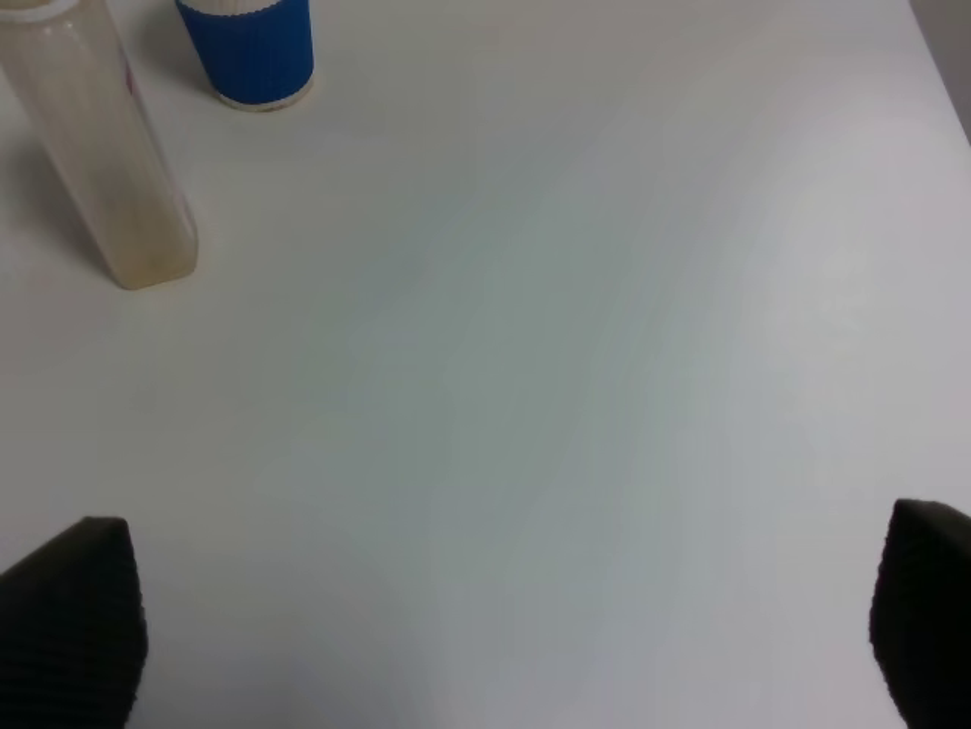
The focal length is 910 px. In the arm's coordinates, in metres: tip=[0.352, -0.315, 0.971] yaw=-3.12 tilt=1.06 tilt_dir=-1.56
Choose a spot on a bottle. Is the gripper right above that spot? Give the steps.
Bottle: pixel (105, 137)
Going straight down, the gripper lands: below the image
Gap right in the image ~ -0.145 m
Gap up in the image ~ 0.237 m
Image right, in the arm's axes = (cos(yaw), sin(yaw)) = (cos(-3.12), sin(-3.12)) = (-1.000, -0.022)
Image up, in the arm's axes = (-sin(yaw), cos(yaw)) = (0.022, -1.000)
Move = gap right * image right + gap up * image up = -0.145 * (-1.000, -0.022) + 0.237 * (0.022, -1.000) = (0.150, -0.234) m
New position = tip + move = (0.352, -0.315) + (0.150, -0.234) = (0.502, -0.549) m
Distance to move = sqrt(0.150**2 + (-0.234)**2) = 0.278 m
Lined up (within 0.02 m)? 0.278 >= 0.02, so no
